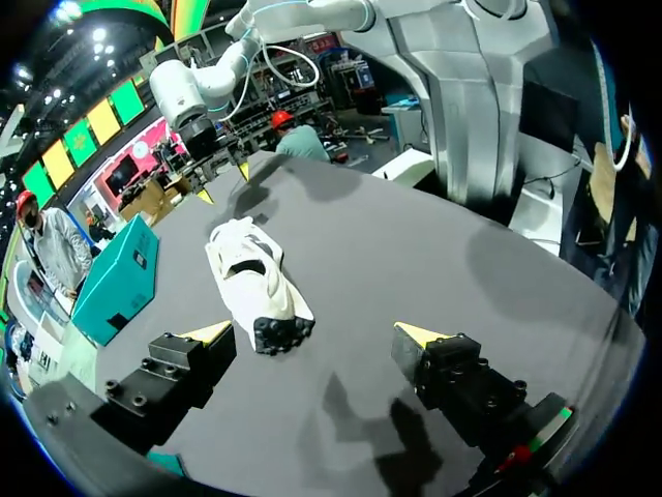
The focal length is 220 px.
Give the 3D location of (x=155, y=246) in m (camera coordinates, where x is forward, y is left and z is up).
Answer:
(0.612, 0.596, 0.003)

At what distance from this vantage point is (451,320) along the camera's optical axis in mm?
214

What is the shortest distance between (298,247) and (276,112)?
2545mm

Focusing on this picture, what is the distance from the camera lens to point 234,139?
38.8 centimetres

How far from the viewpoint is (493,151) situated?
45.3cm

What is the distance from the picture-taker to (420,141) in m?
1.02

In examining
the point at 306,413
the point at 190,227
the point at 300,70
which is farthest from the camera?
the point at 300,70

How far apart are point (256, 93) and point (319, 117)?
0.99 meters

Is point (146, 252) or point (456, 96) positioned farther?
point (146, 252)

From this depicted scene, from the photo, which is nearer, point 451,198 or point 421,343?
point 421,343

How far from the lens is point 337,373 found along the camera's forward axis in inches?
8.52

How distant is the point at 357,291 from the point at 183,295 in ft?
1.21

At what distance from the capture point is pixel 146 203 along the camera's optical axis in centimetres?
235.2

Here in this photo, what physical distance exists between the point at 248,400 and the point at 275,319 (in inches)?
4.87

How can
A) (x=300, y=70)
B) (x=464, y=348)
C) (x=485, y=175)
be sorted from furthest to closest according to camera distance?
(x=300, y=70) > (x=485, y=175) > (x=464, y=348)

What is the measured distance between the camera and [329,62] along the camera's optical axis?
11.062ft

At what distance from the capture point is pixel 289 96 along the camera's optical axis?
2267mm

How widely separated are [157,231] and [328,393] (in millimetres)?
964

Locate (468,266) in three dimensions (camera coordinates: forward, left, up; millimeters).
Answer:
(253, -198, -26)

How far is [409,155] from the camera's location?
970 mm

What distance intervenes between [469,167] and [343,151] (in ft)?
7.79

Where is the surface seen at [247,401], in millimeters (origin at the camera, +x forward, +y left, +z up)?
(213, 95, -192)

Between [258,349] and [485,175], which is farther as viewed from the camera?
[485,175]
